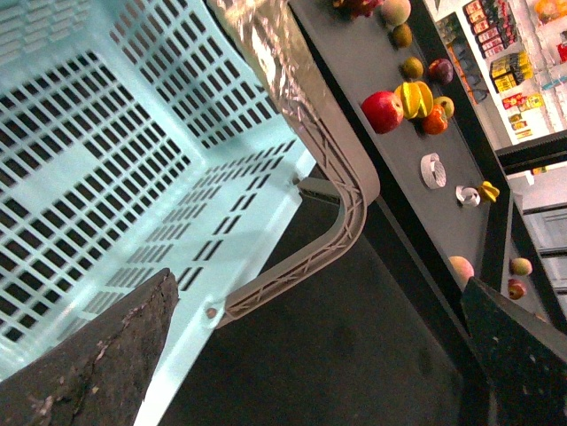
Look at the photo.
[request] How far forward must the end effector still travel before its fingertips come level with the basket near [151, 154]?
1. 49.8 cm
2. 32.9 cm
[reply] 2
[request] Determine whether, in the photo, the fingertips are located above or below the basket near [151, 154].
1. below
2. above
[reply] 1
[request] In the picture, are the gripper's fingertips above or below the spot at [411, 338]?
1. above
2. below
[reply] 1
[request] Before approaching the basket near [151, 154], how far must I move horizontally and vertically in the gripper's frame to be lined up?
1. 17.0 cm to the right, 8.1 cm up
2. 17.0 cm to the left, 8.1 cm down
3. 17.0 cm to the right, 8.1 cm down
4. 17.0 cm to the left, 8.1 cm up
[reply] 2
